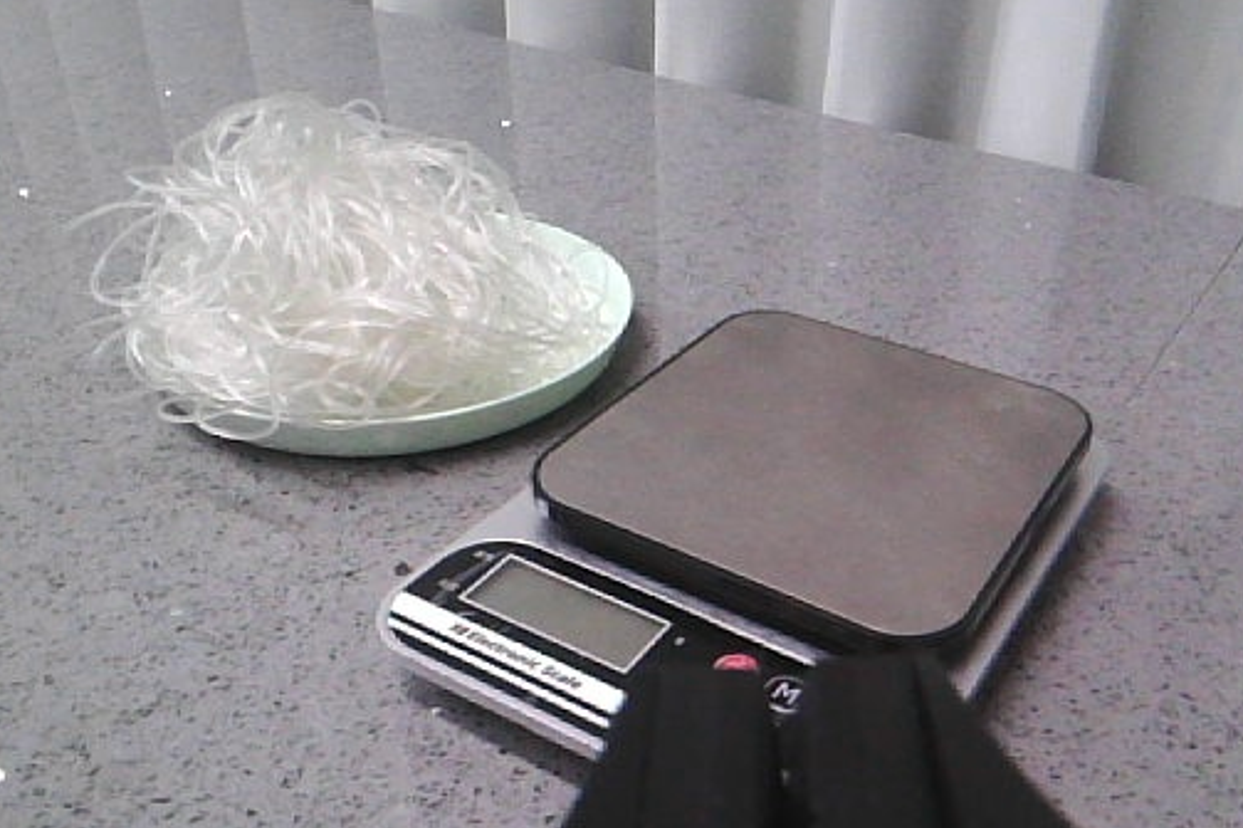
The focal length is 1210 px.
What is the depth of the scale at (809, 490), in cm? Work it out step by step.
Real span: about 22.0 cm
Edges: (413, 574), (1104, 465)
Span in pixels = sqrt((1104 - 413)^2 + (574 - 465)^2) = 700 px
Depth = focal length * real span / span in pixels = 1210 * 22.0 / 700 = 38.0 cm
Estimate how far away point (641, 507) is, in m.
0.347
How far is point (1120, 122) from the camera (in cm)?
71.5
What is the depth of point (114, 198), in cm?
59.4
